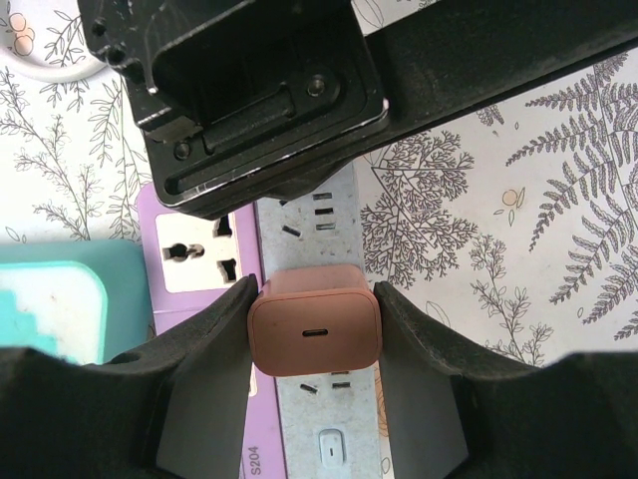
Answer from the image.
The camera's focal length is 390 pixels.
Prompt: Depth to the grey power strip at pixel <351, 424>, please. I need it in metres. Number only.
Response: 0.176

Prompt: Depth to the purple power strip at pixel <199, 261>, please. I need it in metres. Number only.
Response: 0.165

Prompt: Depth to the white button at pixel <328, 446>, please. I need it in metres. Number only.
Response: 0.179

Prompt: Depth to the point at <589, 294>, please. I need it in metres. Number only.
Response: 0.192

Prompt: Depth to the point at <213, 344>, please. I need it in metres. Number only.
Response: 0.087

